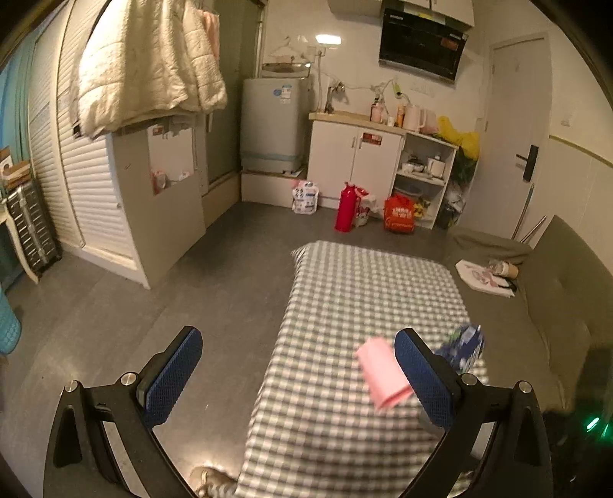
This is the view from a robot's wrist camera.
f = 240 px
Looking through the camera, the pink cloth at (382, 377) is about 0.27 m away.
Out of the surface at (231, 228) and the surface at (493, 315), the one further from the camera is the surface at (231, 228).
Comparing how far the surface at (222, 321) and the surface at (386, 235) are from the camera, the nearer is the surface at (222, 321).
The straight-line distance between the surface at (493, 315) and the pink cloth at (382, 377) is 0.80 m.
